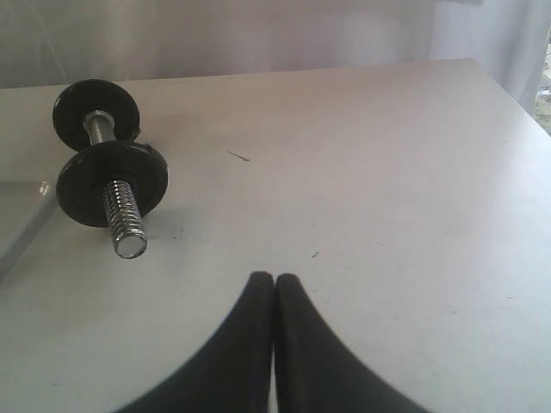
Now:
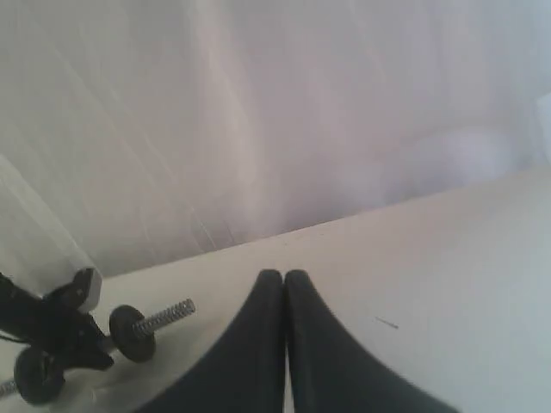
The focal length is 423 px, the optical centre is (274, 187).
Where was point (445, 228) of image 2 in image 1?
[322, 91]
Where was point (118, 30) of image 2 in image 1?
out of view
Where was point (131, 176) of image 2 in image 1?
out of view
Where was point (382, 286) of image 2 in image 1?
[246, 129]
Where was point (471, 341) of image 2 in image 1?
[319, 176]
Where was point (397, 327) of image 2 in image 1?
[250, 161]
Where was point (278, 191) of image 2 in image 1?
[154, 31]
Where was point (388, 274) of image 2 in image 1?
[255, 121]
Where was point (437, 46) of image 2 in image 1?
out of view
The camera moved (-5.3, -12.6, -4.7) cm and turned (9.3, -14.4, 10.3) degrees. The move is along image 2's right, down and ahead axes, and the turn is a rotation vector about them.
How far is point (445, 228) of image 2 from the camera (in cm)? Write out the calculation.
In image 1: (322, 91)
Lens distortion: small
Without the rotation = (322, 91) rotated by (-9.3, 14.4, -10.3) degrees = (419, 141)
Shift in y = 141 - 228 = -87 px
Pixels from centre = 141 - 187 = -46 px
Depth = (focal length * move down - pixels from centre * move ahead) / shift = (423 * (-12.6) - (-46) * (-4.7)) / (-87) = (-5329.8 - 216.2) / (-87) = -5546 / (-87) = 63.7 cm
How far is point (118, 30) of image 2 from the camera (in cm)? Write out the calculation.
In image 1: out of view, so can't triangulate
Estimated depth ~ 71.8 cm
